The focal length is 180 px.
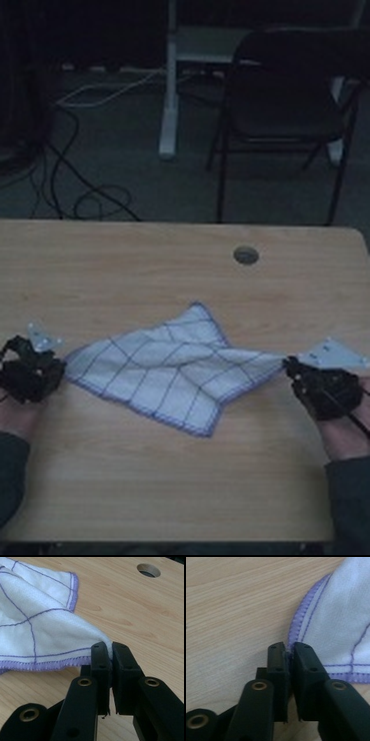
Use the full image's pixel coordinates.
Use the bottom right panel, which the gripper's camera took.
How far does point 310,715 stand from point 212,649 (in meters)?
0.08

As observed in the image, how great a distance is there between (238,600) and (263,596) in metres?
0.02

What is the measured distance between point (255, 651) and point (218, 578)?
73mm

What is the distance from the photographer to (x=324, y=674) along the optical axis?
0.07 metres

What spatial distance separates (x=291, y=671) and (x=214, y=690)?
0.05m

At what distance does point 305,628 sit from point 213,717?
0.235 ft

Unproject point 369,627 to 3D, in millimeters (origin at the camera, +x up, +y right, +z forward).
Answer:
(12, 53, 105)

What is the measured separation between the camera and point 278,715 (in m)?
0.08

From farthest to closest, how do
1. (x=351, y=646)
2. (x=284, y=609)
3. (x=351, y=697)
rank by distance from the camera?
(x=284, y=609) > (x=351, y=646) > (x=351, y=697)

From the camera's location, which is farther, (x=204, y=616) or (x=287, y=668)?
(x=204, y=616)

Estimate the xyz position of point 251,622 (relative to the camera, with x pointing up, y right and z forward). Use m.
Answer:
(0.019, -0.019, 0.127)

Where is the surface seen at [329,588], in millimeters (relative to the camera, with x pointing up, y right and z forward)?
(40, 34, 120)

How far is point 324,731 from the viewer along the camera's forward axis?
70 mm

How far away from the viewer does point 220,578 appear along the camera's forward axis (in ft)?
0.47

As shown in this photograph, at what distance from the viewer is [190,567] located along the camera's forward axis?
0.15 meters

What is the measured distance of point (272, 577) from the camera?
14.2cm

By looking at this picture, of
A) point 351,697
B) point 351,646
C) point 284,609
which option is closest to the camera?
point 351,697

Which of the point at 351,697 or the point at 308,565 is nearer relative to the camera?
the point at 351,697

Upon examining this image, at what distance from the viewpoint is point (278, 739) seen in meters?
0.10

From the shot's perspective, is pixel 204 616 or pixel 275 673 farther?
pixel 204 616

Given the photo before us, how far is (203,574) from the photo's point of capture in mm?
147

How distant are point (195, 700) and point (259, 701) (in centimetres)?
6.6

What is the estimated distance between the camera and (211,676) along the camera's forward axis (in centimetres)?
11.4
